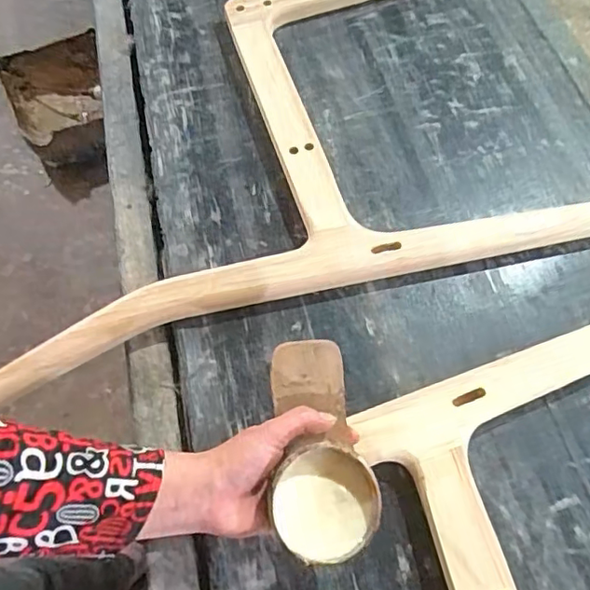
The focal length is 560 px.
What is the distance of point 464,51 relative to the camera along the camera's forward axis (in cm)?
77.1

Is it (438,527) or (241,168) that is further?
(241,168)

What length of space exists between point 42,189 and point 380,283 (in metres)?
1.191

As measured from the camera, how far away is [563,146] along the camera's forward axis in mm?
691

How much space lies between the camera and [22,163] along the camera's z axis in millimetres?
1515

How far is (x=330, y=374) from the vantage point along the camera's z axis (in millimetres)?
489

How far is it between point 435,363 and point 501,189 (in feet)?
0.813

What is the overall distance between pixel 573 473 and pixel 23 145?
1.540 m

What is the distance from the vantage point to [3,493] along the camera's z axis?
0.359 m

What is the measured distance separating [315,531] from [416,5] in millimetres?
766

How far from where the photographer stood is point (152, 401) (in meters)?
0.583

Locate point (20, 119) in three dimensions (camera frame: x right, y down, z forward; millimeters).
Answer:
(-739, -473, 1492)

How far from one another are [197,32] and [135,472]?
64.3 centimetres

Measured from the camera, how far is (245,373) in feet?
1.919

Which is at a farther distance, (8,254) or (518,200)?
(8,254)

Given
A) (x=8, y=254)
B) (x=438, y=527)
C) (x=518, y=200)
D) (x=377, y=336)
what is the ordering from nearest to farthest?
(x=438, y=527) < (x=377, y=336) < (x=518, y=200) < (x=8, y=254)

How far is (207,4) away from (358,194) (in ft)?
1.312

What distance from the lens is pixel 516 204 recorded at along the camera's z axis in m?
0.665

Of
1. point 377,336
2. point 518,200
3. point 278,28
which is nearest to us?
point 377,336

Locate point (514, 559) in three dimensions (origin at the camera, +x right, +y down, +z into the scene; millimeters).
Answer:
(196, 234, 512)

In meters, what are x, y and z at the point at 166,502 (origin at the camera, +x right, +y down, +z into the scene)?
(-0.088, 0.142, 0.403)

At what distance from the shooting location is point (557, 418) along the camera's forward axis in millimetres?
557

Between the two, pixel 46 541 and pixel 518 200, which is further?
pixel 518 200
